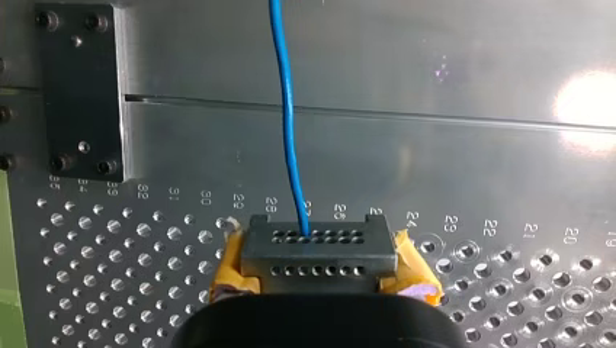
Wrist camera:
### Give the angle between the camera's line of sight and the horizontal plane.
73 degrees.

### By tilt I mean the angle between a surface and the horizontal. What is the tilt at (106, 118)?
1 degree.

